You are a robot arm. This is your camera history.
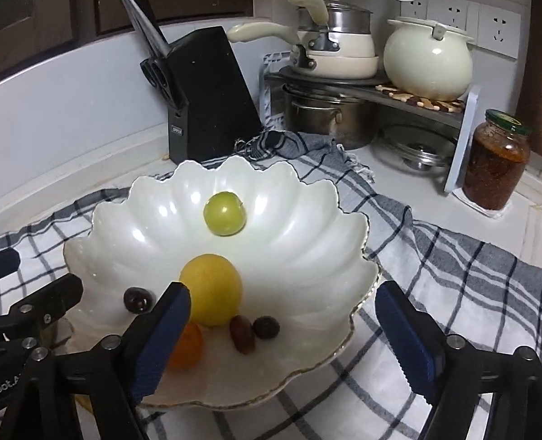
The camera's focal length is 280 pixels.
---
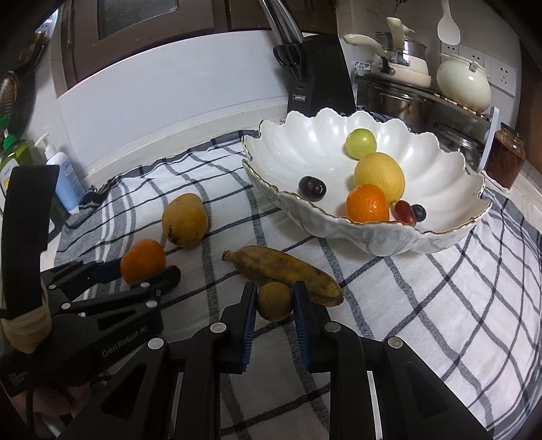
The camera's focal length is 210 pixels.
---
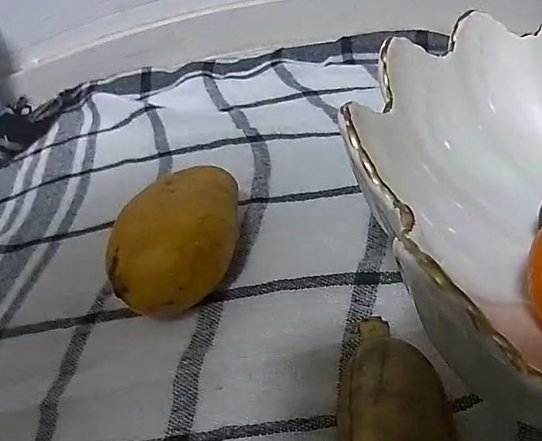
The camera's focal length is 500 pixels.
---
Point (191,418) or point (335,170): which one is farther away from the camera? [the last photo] point (335,170)
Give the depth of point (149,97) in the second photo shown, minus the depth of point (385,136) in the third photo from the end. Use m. -0.141 m
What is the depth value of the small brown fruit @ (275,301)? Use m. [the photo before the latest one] 0.109 m
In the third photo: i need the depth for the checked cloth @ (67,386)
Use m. 0.168 m
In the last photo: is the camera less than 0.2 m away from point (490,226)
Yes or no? yes
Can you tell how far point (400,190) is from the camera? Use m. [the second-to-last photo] 0.176 m
